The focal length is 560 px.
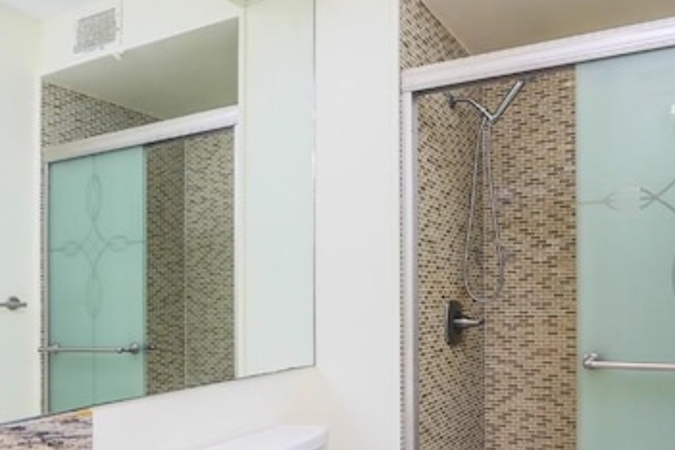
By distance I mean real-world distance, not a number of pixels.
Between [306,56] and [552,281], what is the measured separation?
1392 millimetres

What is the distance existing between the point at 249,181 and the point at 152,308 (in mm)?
520

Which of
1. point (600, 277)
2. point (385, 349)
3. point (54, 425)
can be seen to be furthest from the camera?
point (385, 349)

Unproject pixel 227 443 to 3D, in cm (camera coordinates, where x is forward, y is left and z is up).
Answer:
(152, 29, -60)

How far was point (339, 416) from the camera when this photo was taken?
6.07 feet

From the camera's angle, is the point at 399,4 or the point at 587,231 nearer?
the point at 587,231

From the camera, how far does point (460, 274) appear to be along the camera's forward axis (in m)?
2.27

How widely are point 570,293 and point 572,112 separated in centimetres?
80

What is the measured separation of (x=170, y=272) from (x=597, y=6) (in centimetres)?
184

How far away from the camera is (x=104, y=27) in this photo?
1513 mm

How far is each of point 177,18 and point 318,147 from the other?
565 mm

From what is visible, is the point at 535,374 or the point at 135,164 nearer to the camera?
the point at 135,164

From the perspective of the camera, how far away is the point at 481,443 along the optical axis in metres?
2.41

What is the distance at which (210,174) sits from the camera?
1.74 meters

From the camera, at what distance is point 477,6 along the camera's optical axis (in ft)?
7.13

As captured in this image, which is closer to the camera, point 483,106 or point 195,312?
point 195,312

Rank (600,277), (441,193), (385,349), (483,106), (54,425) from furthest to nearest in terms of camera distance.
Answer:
(483,106)
(441,193)
(385,349)
(600,277)
(54,425)

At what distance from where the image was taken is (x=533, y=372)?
7.79 feet

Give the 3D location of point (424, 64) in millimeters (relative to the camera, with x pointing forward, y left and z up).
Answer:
(2074, -329, 580)

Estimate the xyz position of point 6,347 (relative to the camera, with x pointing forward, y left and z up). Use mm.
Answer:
(1209, 656, -253)

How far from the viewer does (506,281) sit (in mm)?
2478

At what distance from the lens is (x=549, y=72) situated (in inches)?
66.2

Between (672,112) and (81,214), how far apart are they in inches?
60.6
